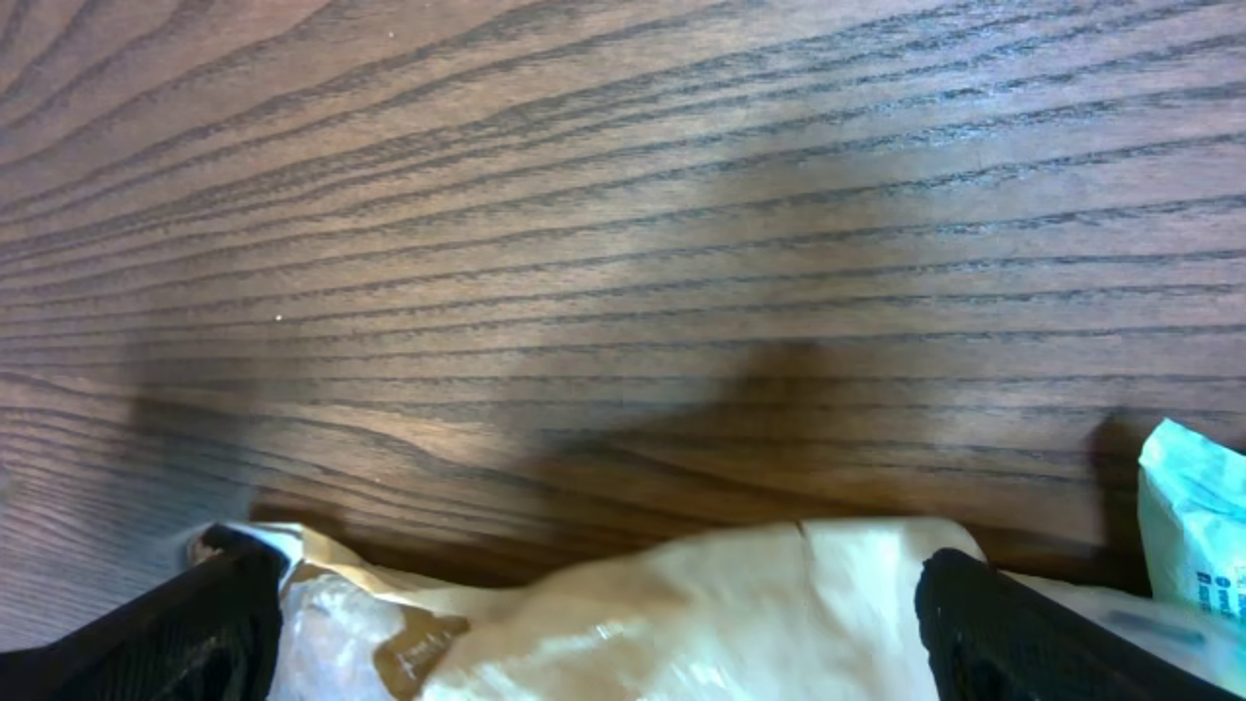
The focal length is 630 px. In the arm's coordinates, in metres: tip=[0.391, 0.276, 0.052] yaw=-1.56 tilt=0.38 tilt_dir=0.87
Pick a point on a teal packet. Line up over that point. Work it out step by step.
Teal packet: at (1192, 485)
Spot straight below the gripper: (689, 452)
Gap right in the image ≈ 0.086 m
Gap up in the image ≈ 0.011 m (measured parallel to the ground, though from here the point appears below the landing spot)
Image right, in the arm's axes = (cos(yaw), sin(yaw)) = (cos(-1.56), sin(-1.56)) = (0.011, -1.000)
Image up, in the arm's axes = (-sin(yaw), cos(yaw)) = (1.000, 0.011)
Move = gap right · image right + gap up · image up = 0.086 · (0.011, -1.000) + 0.011 · (1.000, 0.011) = (0.012, -0.086) m
Goal = tip + move = (0.391, 0.276) + (0.012, -0.086) = (0.403, 0.190) m
Length of the move = √(0.012² + (-0.086)²) = 0.087 m
Lined up before moving (within 0.02 m)? 0.087 ≥ 0.02, so no
